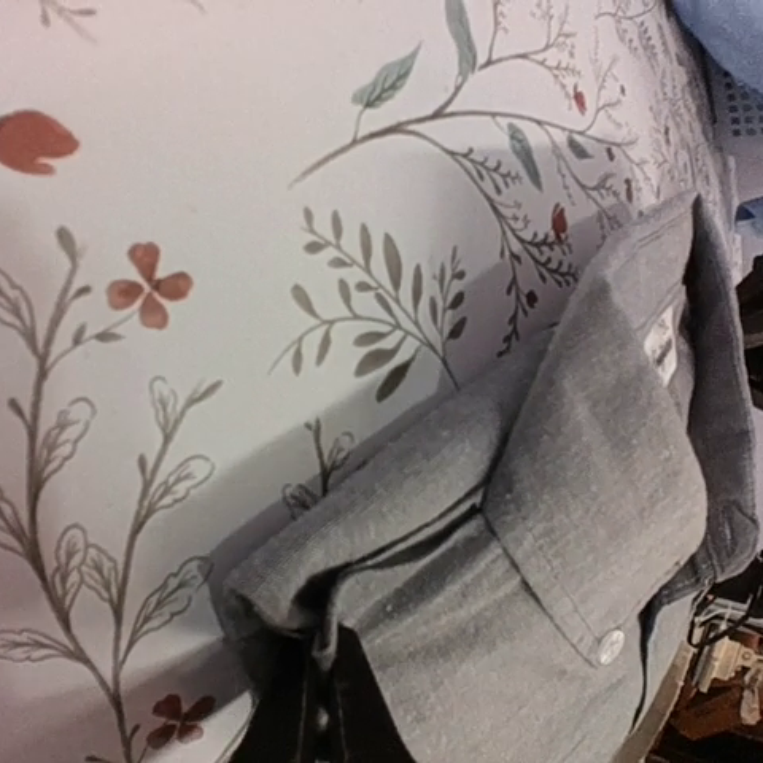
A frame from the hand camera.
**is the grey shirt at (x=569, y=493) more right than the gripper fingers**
yes

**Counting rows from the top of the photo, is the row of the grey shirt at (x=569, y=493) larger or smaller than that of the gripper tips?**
smaller

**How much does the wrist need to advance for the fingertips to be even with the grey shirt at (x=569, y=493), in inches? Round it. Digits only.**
1

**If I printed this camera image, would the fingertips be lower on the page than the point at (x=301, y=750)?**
no

